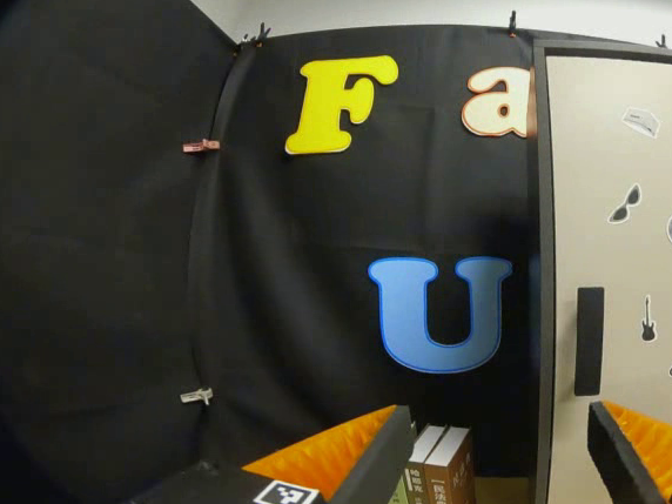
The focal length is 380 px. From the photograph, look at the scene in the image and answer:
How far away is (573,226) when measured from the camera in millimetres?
346

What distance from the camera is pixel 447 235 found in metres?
0.84

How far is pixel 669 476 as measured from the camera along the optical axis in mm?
55

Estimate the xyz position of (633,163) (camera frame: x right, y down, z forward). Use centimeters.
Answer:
(32.3, -11.4, 30.9)

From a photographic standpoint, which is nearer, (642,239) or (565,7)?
(642,239)

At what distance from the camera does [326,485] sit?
9.6 centimetres

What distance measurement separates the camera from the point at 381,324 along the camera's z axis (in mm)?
889

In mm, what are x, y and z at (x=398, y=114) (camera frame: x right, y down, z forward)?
(139, -394, 892)

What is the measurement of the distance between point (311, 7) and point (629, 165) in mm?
1180

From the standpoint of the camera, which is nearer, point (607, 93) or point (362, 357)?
point (607, 93)

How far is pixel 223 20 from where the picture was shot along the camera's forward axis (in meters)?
1.05

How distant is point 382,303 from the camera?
888 mm

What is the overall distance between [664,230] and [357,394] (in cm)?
80.7

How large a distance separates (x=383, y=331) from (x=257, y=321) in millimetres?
324

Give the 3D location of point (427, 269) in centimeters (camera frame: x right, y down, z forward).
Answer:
(21.0, 4.7, 85.3)

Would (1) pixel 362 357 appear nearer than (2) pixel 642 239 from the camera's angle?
No

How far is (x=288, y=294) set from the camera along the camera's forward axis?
92.5 cm

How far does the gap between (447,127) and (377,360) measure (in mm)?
673

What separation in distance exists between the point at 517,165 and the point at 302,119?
580 mm

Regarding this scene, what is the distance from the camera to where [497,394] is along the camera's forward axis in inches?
31.31

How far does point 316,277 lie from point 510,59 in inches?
32.57
